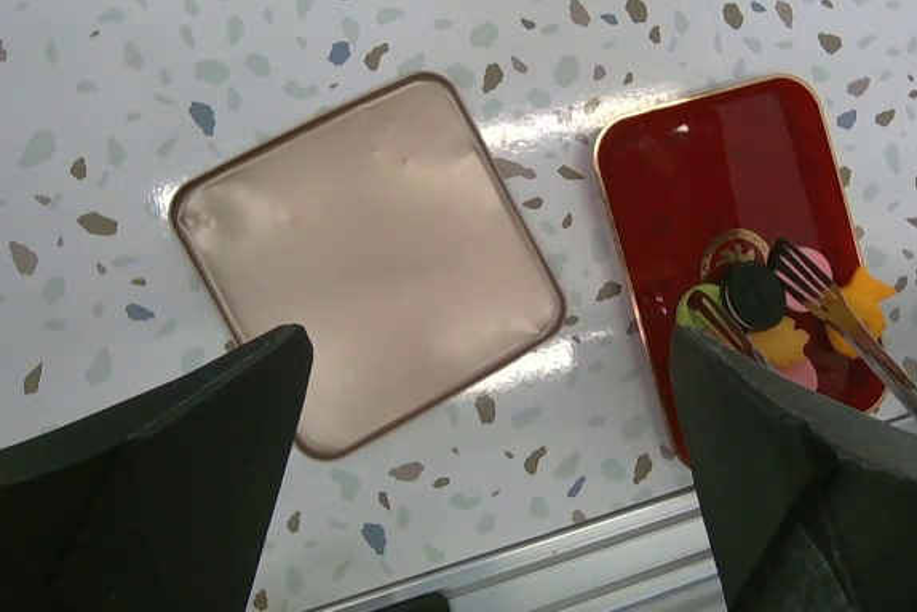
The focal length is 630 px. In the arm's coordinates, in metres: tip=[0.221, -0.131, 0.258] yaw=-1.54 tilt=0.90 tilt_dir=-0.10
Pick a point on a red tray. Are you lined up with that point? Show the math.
Red tray: at (708, 165)
Where the gripper would land if lowered vertically: (438, 290)
Gap right in the image ≈ 0.181 m
Gap up in the image ≈ 0.084 m
Image right, in the arm's axes = (cos(yaw), sin(yaw)) = (cos(-1.54), sin(-1.54)) = (0.031, -1.000)
Image up, in the arm's axes = (-sin(yaw), cos(yaw)) = (1.000, 0.031)
Move = gap right × image right + gap up × image up = 0.181 × (0.031, -1.000) + 0.084 × (1.000, 0.031) = (0.090, -0.178) m
Goal = tip + move = (0.221, -0.131) + (0.090, -0.178) = (0.311, -0.309) m
Length of the move = √(0.090² + (-0.178)²) = 0.199 m
Lined up (within 0.02 m)? 0.199 ≥ 0.02, so no
